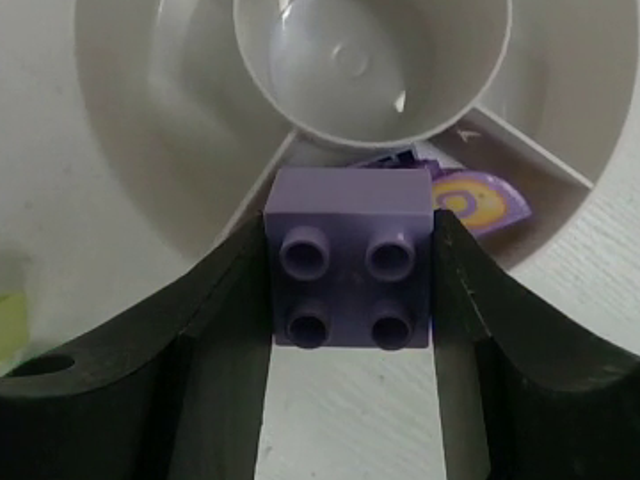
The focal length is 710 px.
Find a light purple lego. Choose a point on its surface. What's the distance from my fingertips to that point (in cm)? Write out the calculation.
Where the fingertips would meet: pixel (353, 229), depth ≈ 14.9 cm
Light purple lego: pixel (349, 232), depth ≈ 13.3 cm
Forward = object depth - fingertip depth = 13.3 - 14.9 = -1.6 cm
Right of the fingertips ≈ 0.0 cm
Down from the fingertips ≈ -0.2 cm
Distance = √(forward² + right² + down²) = √((-1.6)² + 0.0² + (-0.2)²) = 1.6 cm
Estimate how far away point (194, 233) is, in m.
0.21
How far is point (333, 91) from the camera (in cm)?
25.7
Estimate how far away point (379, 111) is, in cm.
25.8
